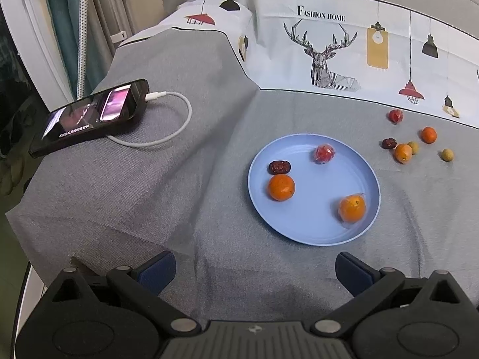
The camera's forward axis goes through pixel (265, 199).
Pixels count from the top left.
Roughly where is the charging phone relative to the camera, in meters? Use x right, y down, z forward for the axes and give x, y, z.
[-0.149, -0.085, 0.211]

